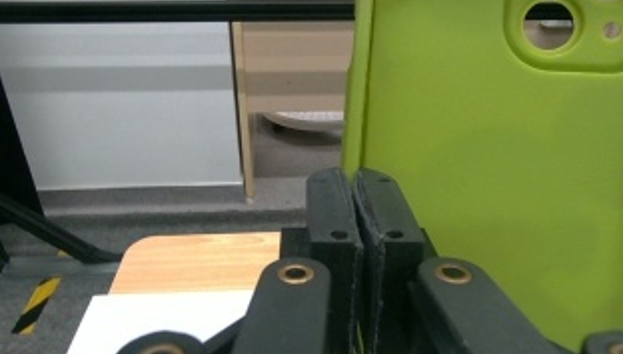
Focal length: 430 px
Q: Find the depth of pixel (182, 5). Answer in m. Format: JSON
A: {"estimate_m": 0.897}
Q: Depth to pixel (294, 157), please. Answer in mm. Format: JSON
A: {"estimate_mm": 1776}
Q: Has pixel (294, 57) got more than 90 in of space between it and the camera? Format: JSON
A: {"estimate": false}
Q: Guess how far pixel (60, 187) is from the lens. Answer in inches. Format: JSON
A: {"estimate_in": 55.9}
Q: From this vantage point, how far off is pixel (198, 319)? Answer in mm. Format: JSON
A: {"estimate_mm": 318}
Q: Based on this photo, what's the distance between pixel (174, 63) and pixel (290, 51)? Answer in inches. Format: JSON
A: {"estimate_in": 13.3}
